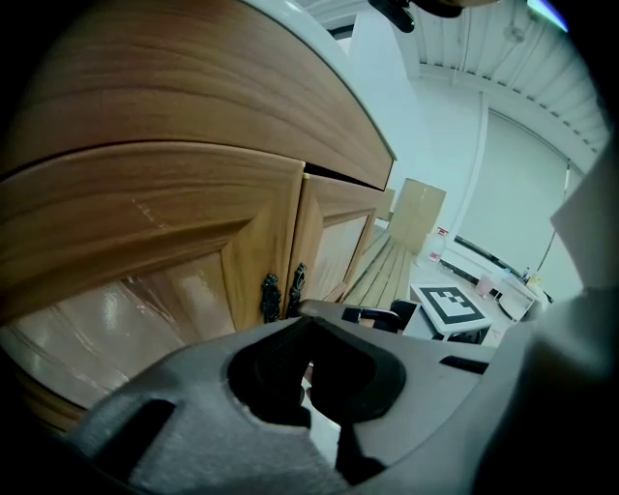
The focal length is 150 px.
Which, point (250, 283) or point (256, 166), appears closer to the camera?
point (256, 166)

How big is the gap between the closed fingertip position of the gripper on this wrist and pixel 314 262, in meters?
0.070

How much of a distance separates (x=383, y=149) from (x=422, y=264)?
5.963ft

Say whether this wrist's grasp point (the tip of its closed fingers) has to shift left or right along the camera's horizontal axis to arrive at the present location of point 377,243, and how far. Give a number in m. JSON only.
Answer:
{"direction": "right", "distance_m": 0.682}

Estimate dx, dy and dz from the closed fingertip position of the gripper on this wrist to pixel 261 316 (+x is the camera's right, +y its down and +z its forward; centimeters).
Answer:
(-5.2, 1.4, 1.9)

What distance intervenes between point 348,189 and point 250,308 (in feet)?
0.488

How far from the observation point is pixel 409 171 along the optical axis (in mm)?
1693

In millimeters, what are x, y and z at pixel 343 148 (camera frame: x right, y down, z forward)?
(32, -87, 115)

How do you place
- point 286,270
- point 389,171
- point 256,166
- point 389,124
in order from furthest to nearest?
point 389,124
point 389,171
point 286,270
point 256,166

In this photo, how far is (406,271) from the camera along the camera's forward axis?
1.205 metres

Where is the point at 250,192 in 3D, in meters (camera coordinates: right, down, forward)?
(-0.029, -0.027, 0.070)

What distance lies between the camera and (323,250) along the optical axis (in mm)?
178

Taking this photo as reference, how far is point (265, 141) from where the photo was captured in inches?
2.48

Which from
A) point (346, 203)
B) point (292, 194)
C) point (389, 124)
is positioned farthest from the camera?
point (389, 124)

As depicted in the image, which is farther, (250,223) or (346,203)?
(346,203)

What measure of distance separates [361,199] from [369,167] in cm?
4.7

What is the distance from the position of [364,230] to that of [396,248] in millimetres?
1613

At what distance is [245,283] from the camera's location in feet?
0.312

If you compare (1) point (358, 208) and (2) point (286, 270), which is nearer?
(2) point (286, 270)

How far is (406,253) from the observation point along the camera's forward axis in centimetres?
157.6

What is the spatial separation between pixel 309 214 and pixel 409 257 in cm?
183.0

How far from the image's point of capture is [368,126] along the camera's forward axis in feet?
0.421

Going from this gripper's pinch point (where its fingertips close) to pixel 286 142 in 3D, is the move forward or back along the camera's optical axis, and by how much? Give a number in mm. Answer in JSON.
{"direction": "back", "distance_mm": 38}

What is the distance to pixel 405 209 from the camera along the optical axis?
6.004 ft

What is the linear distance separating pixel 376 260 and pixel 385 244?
0.355 m

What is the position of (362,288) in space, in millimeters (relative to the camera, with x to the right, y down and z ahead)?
(340, 266, 861)

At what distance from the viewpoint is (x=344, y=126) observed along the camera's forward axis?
10.0 cm
